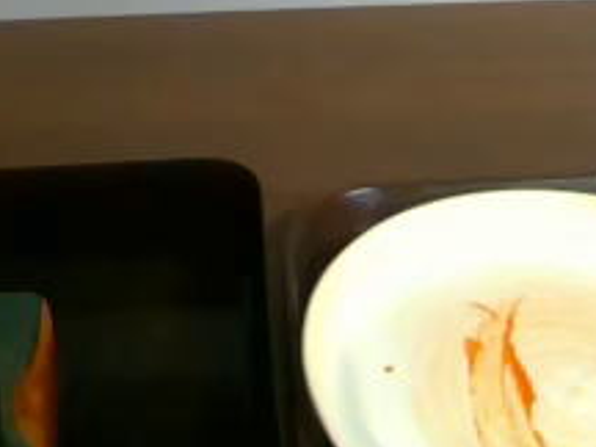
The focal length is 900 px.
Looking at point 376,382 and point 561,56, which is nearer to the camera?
point 376,382

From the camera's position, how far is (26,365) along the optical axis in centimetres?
29.9

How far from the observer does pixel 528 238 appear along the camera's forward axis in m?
0.381

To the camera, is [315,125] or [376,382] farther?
[315,125]

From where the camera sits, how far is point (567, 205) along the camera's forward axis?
0.387 metres

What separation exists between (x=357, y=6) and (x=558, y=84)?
0.525ft

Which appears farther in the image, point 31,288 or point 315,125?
point 315,125

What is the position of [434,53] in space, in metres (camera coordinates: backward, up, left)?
(-0.552, 0.104, -0.082)

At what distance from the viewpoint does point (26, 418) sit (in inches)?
11.17

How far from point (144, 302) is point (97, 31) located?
0.291 metres

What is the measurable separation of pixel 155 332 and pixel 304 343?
0.065 metres

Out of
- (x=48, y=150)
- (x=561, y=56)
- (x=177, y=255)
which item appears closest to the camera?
(x=177, y=255)

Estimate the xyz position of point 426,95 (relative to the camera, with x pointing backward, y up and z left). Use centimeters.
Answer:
(-50.9, 7.2, -7.1)

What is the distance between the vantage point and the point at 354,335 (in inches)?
13.24

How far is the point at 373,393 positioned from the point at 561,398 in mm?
63

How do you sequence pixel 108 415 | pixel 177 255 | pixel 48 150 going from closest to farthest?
1. pixel 108 415
2. pixel 177 255
3. pixel 48 150

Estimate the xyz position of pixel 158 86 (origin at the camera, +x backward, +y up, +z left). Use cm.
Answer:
(-52.5, 8.1, 8.3)

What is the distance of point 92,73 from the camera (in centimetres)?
54.1

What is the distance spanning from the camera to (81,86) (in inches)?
20.77

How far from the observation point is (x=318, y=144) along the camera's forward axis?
46.6cm

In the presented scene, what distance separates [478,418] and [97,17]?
41.9cm

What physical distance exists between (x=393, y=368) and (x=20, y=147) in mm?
247

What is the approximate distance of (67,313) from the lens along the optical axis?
0.360 metres
